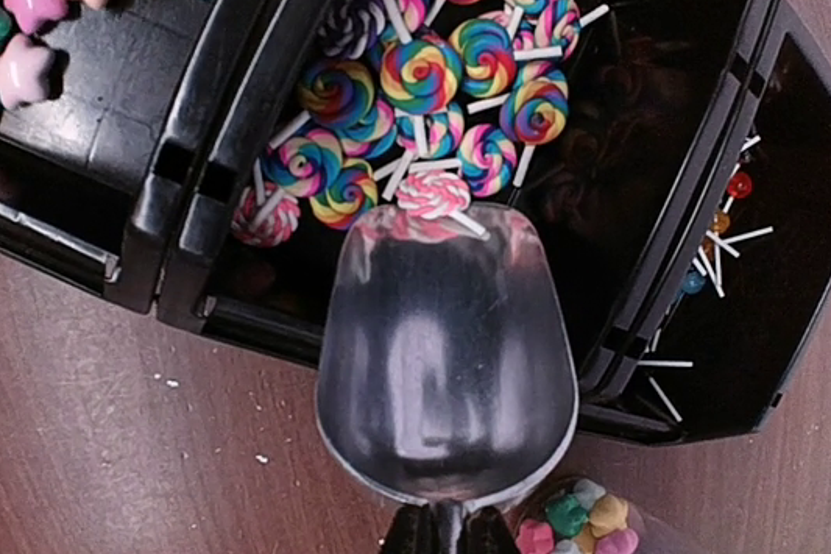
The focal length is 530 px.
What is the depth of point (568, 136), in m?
0.19
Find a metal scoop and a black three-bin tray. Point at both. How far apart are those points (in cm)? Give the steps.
Metal scoop: pixel (449, 395), depth: about 11.2 cm
Black three-bin tray: pixel (106, 184), depth: about 15.6 cm
Offset in the image plane: about 12.8 cm
Depth offset = 15.6 - 11.2 = 4.4 cm
Straight-line distance = sqrt(offset in the image plane^2 + depth offset^2) = sqrt(12.8^2 + 4.4^2) = 13.5 cm
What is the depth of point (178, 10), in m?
0.15
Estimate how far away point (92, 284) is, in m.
0.12
